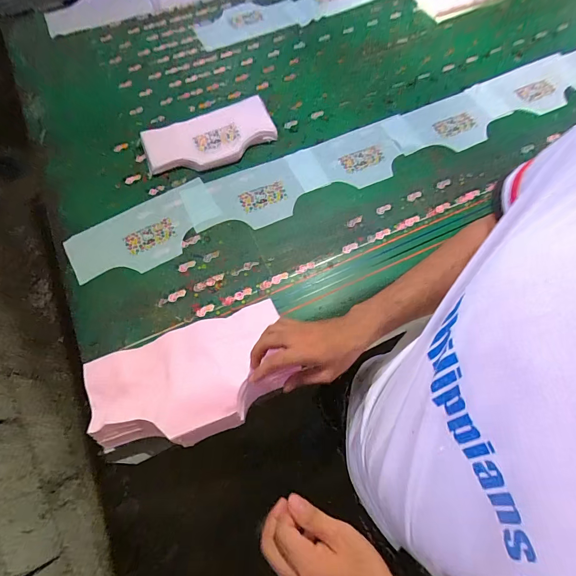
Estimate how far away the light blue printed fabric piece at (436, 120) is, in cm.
79.7
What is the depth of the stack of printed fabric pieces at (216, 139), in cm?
75.2
